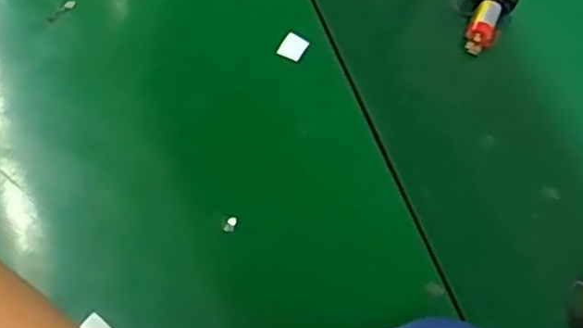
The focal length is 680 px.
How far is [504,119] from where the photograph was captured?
640mm

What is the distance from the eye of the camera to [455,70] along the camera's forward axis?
2.094 ft

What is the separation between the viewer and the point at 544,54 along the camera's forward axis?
0.620 metres

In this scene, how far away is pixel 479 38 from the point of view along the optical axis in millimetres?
470

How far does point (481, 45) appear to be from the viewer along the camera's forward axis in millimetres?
473

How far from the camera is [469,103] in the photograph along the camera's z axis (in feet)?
2.137

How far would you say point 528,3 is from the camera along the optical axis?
0.612 m

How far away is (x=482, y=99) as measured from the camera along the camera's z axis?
2.104 ft
